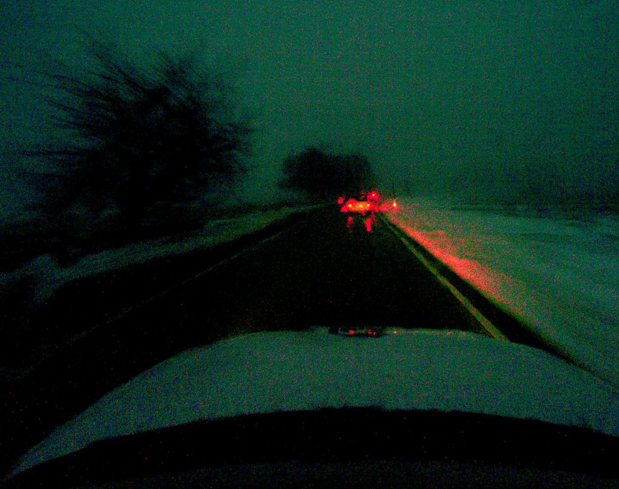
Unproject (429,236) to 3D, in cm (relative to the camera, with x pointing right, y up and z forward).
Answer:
(372, 24, 1074)

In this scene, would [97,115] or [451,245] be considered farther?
[97,115]

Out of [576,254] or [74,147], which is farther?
[74,147]

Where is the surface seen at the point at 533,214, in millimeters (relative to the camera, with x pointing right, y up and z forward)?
(13408, 1683, 19955)

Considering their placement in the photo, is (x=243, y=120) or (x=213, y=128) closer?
(x=243, y=120)

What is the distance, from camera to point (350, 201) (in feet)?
78.0

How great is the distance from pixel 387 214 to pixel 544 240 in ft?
44.5

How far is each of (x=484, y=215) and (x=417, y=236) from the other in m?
12.2

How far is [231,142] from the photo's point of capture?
14.8 meters

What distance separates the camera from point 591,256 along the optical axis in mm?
7688

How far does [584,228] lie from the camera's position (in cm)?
1364

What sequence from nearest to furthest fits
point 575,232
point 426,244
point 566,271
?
1. point 566,271
2. point 426,244
3. point 575,232

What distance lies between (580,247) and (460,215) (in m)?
13.2

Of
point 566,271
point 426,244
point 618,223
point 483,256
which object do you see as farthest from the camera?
point 618,223

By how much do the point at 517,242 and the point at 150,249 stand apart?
10429mm

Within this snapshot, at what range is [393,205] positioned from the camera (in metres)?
23.4

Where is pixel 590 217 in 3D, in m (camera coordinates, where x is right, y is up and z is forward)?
(14.58, 1.29, 16.98)

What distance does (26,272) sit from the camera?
8.82 meters

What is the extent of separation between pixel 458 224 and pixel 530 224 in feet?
10.7

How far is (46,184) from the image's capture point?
1315 centimetres

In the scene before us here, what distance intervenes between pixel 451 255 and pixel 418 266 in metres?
0.96

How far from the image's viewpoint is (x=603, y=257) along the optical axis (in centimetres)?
779

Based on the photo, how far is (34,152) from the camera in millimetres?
12081
